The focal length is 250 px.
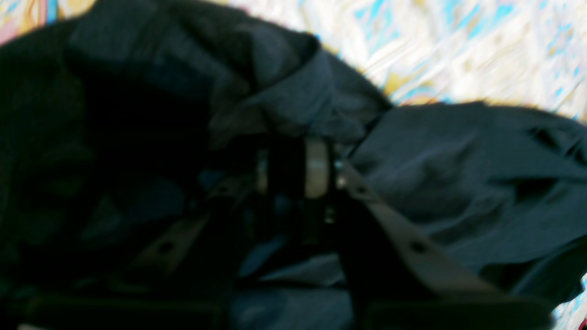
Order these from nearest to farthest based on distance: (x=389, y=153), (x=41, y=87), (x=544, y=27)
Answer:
1. (x=41, y=87)
2. (x=389, y=153)
3. (x=544, y=27)

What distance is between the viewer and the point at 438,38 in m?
0.16

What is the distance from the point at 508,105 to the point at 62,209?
0.28 m

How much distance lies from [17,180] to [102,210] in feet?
0.10

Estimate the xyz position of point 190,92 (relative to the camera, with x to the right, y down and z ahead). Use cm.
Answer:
(-4.7, -3.3, 10.8)

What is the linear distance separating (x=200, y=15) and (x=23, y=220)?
112 mm

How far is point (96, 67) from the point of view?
9.5cm

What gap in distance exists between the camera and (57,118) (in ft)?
0.32

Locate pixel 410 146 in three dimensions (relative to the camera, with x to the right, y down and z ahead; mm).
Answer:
(68, -13, 152)

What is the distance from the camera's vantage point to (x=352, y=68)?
5.65 inches

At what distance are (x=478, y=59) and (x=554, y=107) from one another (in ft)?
0.34

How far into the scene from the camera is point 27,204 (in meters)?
0.10

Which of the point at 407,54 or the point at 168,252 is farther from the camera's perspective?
the point at 407,54

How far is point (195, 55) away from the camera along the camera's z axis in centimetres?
10.6

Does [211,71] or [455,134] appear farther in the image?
[455,134]

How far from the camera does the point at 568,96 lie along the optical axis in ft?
0.70

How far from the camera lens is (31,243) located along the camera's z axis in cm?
10.3

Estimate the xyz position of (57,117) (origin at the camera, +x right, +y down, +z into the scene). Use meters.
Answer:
(-0.094, -0.020, 0.096)

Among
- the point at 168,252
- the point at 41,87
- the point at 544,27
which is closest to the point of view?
the point at 168,252

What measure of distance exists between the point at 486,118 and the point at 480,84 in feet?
0.09

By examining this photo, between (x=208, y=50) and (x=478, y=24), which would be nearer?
(x=208, y=50)

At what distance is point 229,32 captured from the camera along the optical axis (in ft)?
0.35

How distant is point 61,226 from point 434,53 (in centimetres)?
22.2
